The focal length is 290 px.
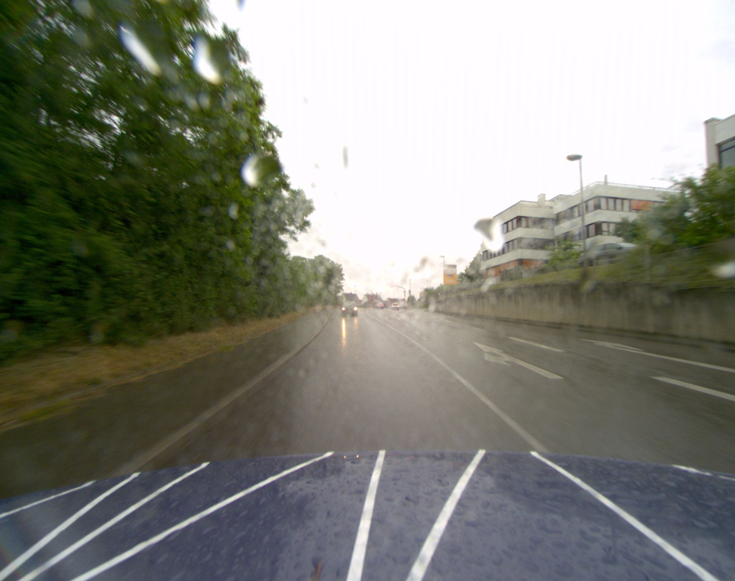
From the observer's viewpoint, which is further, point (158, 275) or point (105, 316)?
point (158, 275)

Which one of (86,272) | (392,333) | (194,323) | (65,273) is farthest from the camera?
(392,333)

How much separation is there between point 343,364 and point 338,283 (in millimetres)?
59639

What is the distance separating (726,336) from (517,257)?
38.4m

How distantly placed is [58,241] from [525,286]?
779 inches

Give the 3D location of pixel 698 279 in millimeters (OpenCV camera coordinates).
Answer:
(10275, -347, 8575)

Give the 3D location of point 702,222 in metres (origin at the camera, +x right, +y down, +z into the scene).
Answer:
(12.05, -2.45, 10.03)

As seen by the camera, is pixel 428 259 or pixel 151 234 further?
pixel 428 259

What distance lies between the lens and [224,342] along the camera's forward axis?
395 inches

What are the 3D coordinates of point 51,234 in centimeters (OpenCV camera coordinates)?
(-510, -90, 513)

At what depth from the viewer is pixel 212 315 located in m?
9.61

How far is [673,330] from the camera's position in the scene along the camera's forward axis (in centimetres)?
853

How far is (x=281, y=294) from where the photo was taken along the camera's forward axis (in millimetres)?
21094

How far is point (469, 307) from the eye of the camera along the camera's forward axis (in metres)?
28.7

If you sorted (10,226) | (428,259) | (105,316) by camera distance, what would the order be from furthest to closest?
(428,259)
(105,316)
(10,226)

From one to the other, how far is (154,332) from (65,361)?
176 cm

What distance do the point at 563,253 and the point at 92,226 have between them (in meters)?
42.9

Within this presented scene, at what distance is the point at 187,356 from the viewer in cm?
774

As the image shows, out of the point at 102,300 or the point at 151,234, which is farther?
the point at 151,234

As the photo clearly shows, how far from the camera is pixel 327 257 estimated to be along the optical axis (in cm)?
5741

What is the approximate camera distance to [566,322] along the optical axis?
13776 mm

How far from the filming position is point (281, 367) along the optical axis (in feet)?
23.9

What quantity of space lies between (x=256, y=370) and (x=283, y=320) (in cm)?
1230
